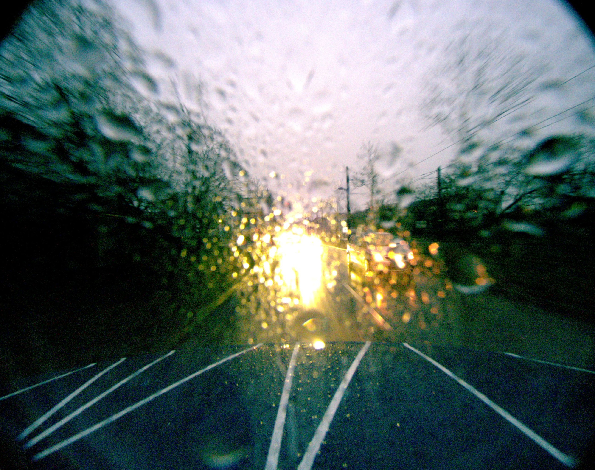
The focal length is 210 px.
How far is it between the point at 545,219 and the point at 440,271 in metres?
29.8

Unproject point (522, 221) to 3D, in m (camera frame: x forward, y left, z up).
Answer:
(27.69, -29.63, 2.11)

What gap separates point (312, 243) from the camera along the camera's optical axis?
111 ft

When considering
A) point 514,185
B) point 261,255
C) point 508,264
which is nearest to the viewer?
point 508,264

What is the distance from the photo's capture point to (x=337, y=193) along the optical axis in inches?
1081

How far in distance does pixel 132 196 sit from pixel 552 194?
3989 cm

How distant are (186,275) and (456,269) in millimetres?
10008

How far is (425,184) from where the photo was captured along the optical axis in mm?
43178

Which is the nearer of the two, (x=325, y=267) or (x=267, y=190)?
(x=325, y=267)

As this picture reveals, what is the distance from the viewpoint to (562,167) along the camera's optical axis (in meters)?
20.4

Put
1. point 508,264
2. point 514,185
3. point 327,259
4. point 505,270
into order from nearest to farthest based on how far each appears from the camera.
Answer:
point 505,270
point 508,264
point 327,259
point 514,185

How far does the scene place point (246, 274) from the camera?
27.5 feet

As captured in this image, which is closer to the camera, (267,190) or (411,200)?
(411,200)

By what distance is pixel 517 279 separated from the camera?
6460 millimetres

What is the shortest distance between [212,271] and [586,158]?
35838 millimetres

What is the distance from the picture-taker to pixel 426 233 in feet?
137

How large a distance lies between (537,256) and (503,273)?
775 centimetres

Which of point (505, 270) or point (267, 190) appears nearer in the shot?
point (505, 270)

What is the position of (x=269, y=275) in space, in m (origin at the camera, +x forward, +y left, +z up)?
(8.84, 1.24, -1.63)

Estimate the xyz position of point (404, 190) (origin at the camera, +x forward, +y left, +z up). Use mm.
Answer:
(28333, -14362, 6322)

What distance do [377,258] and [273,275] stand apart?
428 cm

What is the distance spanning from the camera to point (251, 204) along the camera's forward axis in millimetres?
20187

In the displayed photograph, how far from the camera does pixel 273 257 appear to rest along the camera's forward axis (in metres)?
16.4
